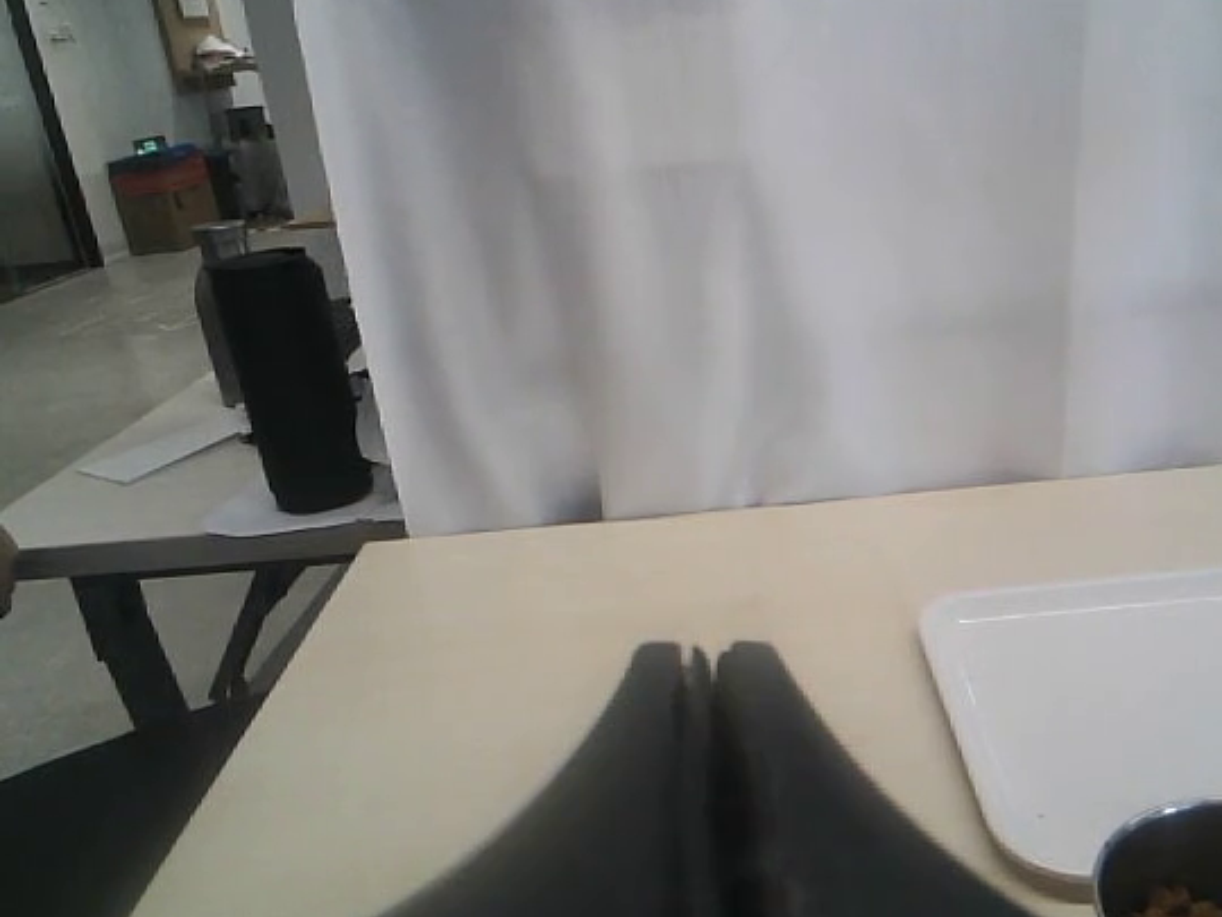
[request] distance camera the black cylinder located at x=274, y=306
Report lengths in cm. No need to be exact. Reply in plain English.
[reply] The depth of the black cylinder located at x=274, y=306 is 82cm.
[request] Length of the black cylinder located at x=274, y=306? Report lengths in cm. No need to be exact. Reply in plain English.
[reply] A ruler laid along the black cylinder located at x=274, y=306 would read about 20cm.
